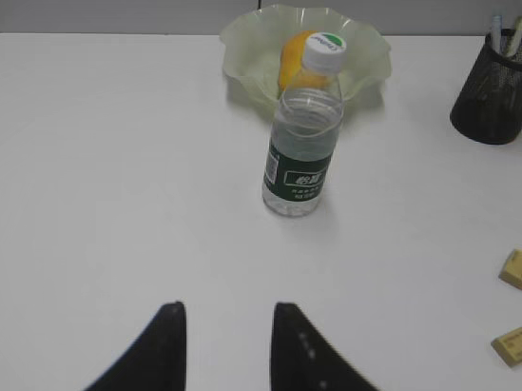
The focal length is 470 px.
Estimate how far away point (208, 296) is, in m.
0.393
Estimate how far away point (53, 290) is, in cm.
39.3
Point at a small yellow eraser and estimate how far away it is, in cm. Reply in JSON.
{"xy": [508, 344], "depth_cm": 36.3}
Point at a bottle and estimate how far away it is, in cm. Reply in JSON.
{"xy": [305, 130], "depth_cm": 37.9}
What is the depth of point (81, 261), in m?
0.413
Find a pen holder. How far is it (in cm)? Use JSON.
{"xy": [487, 111], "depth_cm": 52.3}
